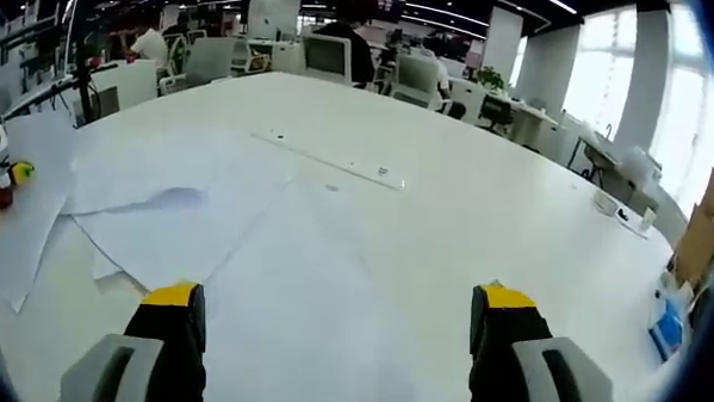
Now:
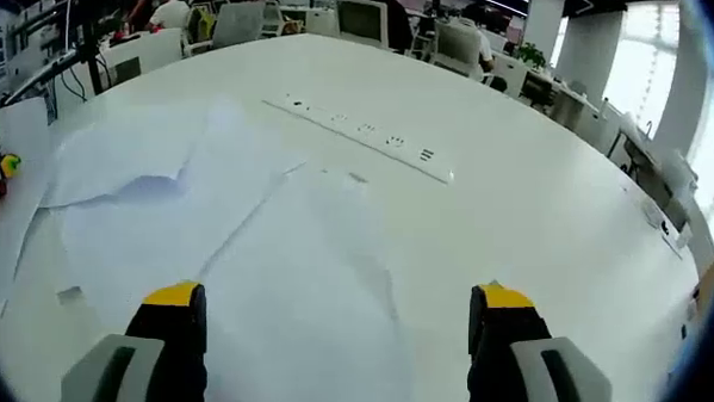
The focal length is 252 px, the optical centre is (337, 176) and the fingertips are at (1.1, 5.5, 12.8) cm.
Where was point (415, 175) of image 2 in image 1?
[380, 190]
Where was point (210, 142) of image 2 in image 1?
[213, 165]
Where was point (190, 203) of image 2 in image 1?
[199, 214]
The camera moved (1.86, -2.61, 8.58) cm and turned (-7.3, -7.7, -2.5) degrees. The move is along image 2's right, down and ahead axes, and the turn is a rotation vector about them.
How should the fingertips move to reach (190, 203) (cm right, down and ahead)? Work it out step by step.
Match in image 1: (199, 214)
Lens distortion: too large to triangulate
Estimated depth ≈ 19.5 cm
Right of the camera ≈ -13.1 cm
Down from the camera ≈ 2.4 cm
From the fingertips = (right, down, depth) - fingertips = (-13.1, 2.4, 19.5) - (1.1, 5.5, 12.8) = (-14.2, -3.1, 6.7) cm
Between the fingers? no
